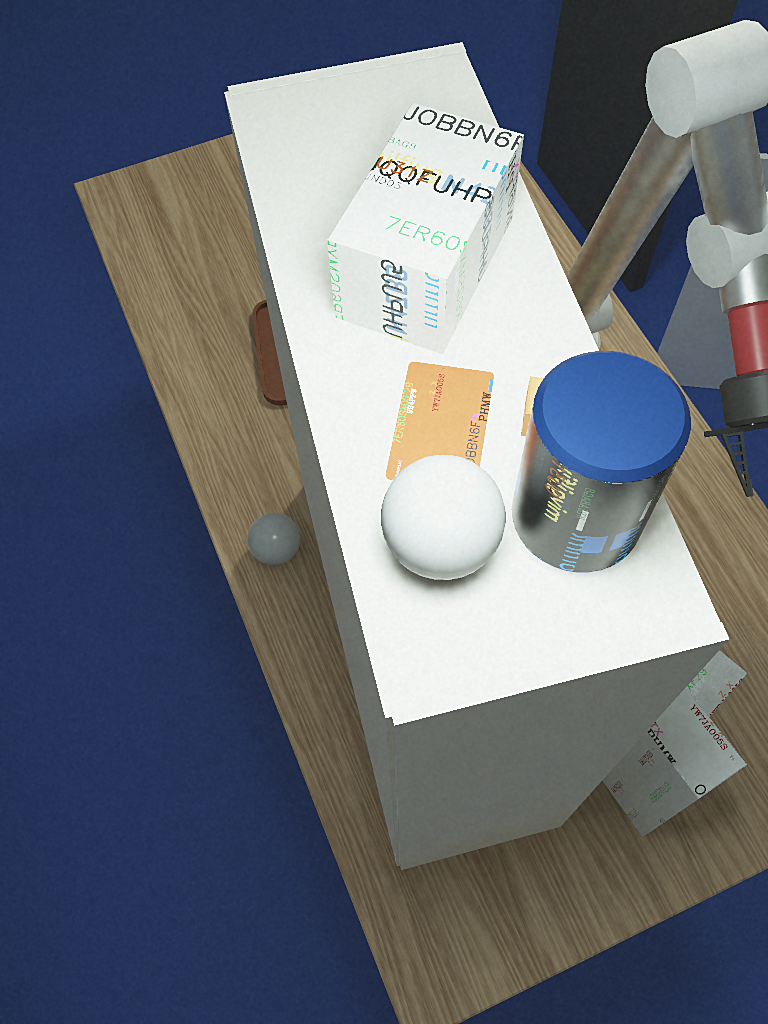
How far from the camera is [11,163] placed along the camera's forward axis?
285.2 cm

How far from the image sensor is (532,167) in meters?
2.80

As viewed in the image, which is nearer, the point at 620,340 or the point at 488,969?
the point at 488,969

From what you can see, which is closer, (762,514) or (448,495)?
(448,495)

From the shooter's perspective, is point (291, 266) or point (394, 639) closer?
point (394, 639)

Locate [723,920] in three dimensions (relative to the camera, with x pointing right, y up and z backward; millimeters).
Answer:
(667, -803, -1844)

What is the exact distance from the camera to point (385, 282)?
21.83 inches

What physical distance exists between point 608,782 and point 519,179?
2.248ft

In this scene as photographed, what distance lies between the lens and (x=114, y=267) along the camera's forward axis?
56.80 inches

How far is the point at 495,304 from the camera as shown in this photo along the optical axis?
0.61m

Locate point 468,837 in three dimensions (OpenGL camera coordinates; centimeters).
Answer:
(8.4, -32.5, -93.6)

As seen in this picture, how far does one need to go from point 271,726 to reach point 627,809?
1132mm

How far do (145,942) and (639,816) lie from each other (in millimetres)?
1232

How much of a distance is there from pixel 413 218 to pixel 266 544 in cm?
66.0

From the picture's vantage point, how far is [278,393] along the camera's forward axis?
1.32 metres

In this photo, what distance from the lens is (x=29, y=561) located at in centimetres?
223.6

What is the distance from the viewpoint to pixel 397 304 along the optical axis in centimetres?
56.7
